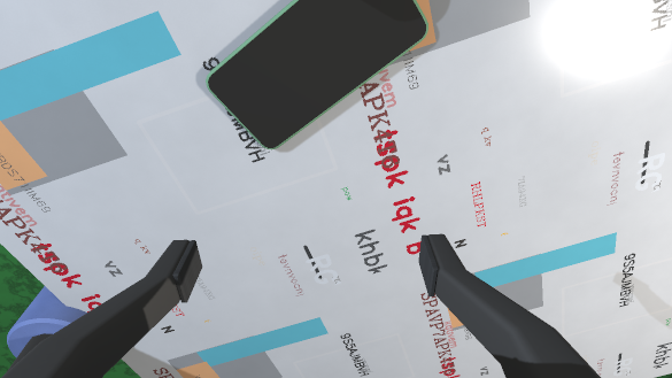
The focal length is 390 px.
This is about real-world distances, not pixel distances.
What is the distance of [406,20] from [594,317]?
43.4cm

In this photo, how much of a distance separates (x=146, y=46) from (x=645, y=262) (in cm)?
53.4

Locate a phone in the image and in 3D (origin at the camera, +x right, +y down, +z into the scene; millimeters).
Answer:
[314, 58], at (-15, -94, 281)

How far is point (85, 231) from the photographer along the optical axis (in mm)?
354

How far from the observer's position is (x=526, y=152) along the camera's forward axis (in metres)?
0.342

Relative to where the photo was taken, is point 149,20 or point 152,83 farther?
point 152,83

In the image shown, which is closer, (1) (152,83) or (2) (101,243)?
(1) (152,83)

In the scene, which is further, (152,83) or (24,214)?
(24,214)

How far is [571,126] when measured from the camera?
332 millimetres

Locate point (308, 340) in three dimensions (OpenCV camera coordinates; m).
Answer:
(-0.032, 0.179, 0.453)

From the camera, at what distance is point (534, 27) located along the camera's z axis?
288mm

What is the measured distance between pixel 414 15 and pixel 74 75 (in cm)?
24.7

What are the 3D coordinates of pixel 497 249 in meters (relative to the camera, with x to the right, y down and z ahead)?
(0.170, 0.064, 0.400)

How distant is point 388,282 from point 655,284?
12.58 inches

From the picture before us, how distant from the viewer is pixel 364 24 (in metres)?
0.272

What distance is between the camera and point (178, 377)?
47.1 cm

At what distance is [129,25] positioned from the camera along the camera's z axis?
0.888 ft

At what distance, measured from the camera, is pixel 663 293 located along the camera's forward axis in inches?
17.86
